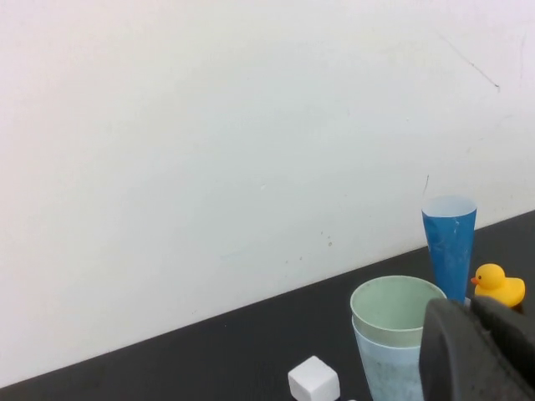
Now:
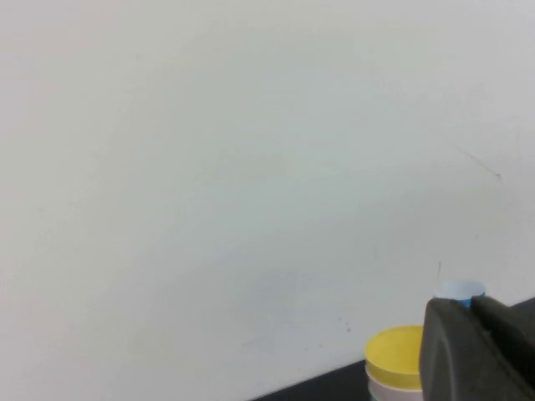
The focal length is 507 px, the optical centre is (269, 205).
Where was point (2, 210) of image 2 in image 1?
out of view
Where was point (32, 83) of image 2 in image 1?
out of view
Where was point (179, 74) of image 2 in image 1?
out of view
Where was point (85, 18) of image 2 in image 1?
out of view
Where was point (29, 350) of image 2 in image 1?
out of view
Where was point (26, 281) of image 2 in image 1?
out of view
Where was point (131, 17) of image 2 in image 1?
out of view
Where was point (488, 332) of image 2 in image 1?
on the gripper
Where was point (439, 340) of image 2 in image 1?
on the gripper
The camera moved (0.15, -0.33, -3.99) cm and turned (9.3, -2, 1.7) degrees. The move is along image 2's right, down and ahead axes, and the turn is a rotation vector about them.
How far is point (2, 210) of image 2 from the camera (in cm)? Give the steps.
In image 1: out of view, so can't triangulate
Depth by eye ~ 46.2 cm
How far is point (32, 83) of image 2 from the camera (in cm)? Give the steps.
In image 1: out of view, so can't triangulate
Depth by eye ~ 44.6 cm
